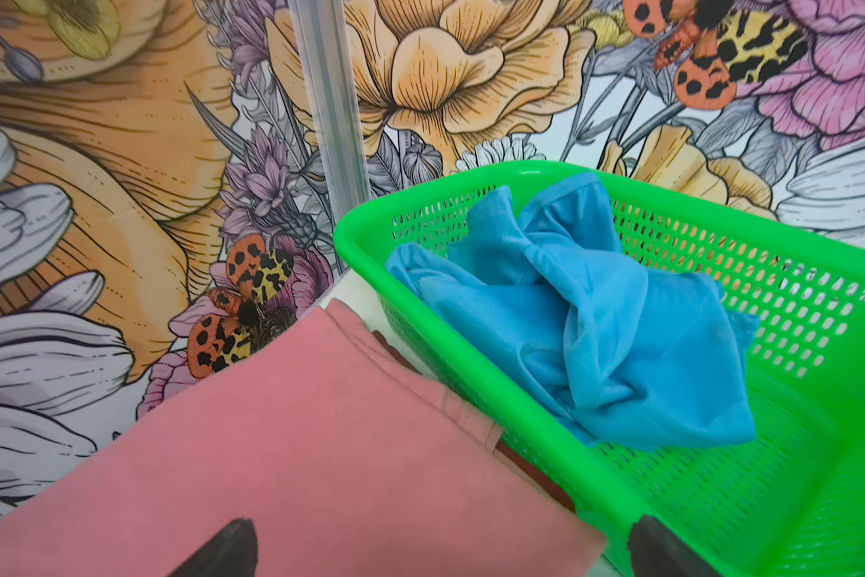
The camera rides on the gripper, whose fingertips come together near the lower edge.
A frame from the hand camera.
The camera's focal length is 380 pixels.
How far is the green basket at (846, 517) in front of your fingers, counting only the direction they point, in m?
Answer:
0.054 meters
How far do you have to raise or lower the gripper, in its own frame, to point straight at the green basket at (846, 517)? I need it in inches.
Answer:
2.5 inches down
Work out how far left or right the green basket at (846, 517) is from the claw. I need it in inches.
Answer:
7.2 inches to the right
